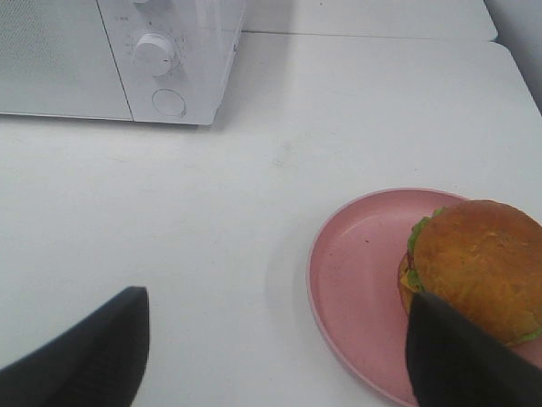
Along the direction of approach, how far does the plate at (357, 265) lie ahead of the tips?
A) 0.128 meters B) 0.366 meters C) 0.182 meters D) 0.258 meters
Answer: D)
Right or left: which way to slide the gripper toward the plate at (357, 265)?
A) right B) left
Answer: A)
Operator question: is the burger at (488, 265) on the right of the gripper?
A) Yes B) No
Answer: A)
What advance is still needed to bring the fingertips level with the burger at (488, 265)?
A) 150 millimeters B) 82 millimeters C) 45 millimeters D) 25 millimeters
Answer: A)
